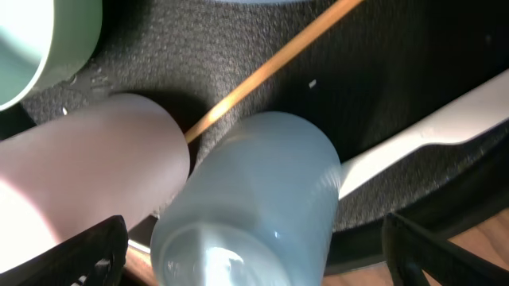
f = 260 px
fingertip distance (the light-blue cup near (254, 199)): 1.7 cm.
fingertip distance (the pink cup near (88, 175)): 6.9 cm.
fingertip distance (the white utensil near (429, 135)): 10.9 cm.
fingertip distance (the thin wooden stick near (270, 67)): 8.7 cm.
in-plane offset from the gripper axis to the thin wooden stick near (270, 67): Right 1.0 cm / up 5.0 cm.
